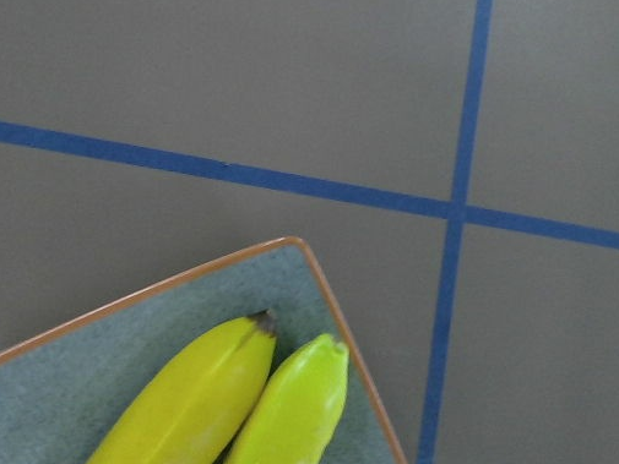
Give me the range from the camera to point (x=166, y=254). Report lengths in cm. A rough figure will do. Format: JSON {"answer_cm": 29}
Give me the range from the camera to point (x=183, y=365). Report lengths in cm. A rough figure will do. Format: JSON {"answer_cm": 23}
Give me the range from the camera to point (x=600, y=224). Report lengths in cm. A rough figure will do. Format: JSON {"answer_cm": 35}
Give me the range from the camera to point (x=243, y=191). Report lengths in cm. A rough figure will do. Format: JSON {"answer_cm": 30}
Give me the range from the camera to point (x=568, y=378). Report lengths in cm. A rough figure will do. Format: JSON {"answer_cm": 34}
